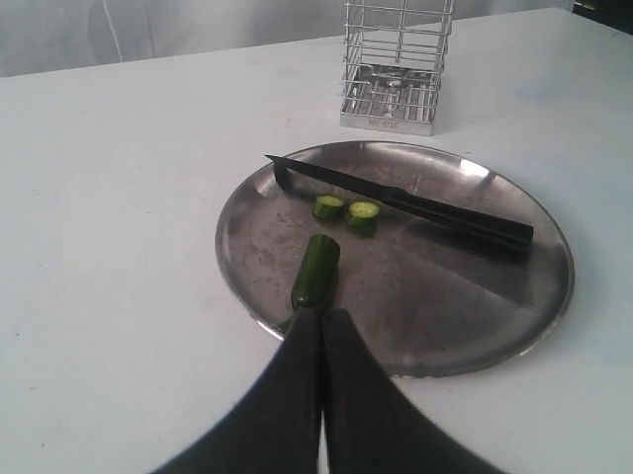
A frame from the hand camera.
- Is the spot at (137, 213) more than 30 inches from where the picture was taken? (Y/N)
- N
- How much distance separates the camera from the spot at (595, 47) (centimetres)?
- 79.6 centimetres
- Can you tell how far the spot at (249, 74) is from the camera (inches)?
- 25.9 inches
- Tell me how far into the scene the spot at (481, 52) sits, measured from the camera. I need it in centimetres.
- 75.9 centimetres
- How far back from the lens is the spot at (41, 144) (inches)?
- 19.0 inches
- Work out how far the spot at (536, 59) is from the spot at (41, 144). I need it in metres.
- 0.676 metres
